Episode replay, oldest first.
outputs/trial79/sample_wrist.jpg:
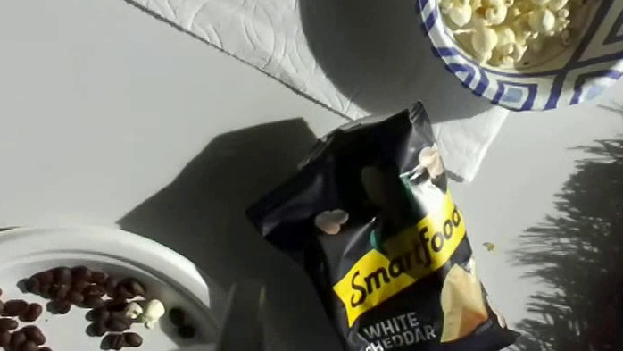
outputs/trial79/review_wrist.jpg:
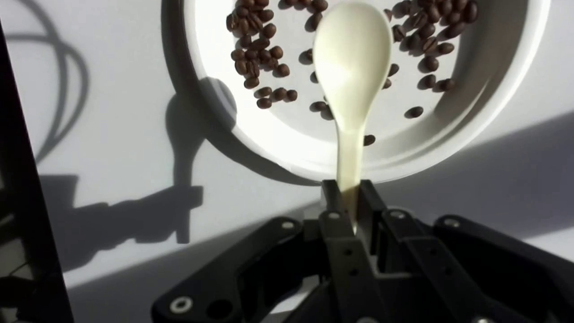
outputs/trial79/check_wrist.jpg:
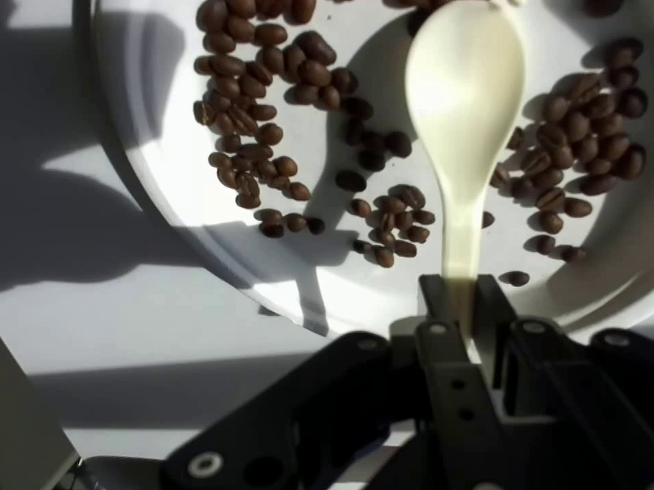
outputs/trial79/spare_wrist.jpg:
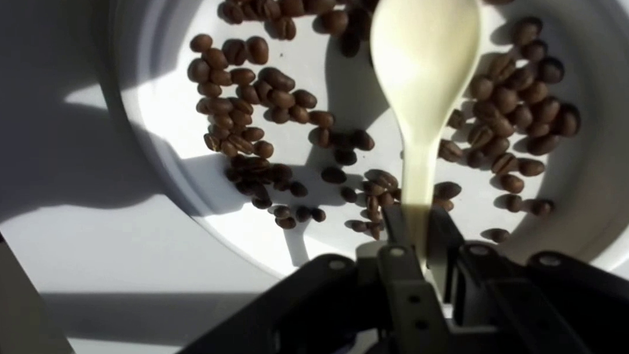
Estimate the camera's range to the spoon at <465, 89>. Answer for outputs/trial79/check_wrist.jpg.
About 14.3 cm from the camera.

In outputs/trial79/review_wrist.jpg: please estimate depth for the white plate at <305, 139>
It's 26.0 cm away.

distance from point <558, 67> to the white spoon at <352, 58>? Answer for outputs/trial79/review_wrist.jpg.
That's roughly 16.0 cm.

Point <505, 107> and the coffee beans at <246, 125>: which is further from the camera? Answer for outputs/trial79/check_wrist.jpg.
The coffee beans at <246, 125>, by depth.

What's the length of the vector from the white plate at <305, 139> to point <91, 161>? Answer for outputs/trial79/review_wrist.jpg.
Just about 20.6 cm.

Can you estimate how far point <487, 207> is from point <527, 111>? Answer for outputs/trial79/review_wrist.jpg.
About 8.2 cm.

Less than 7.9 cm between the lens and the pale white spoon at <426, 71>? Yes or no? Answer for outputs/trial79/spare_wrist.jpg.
No

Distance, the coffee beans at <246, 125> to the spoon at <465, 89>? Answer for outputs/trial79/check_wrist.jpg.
About 8.6 cm, straight-line.

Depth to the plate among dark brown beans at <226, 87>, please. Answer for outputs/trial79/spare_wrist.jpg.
Somewhere near 18.5 cm.

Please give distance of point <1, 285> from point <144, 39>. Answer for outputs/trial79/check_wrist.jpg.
Straight line: 26.7 cm.

